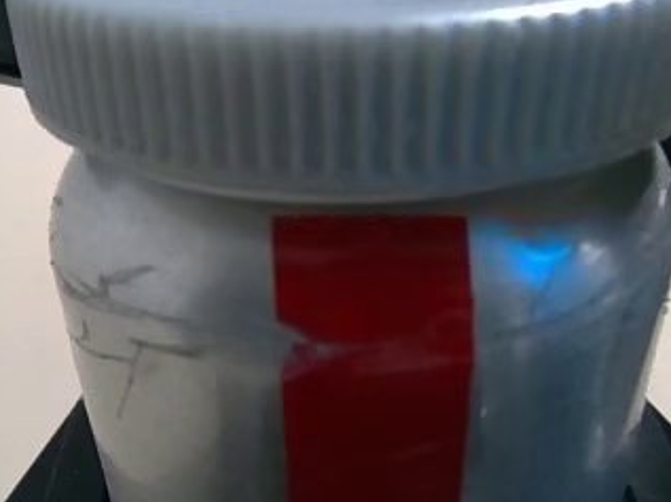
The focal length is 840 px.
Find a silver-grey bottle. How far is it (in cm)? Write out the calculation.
Pixel: (371, 420)
Edges: (62, 292), (665, 292)
Size in pixels = 665 - 62 = 603 px
Real size ≈ 5.2 cm
Depth = focal length · real size / size in pixels = 840 · 5.2 / 603 = 7.2 cm
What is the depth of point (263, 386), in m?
0.066
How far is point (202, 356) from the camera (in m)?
0.067
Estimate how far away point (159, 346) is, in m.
0.068
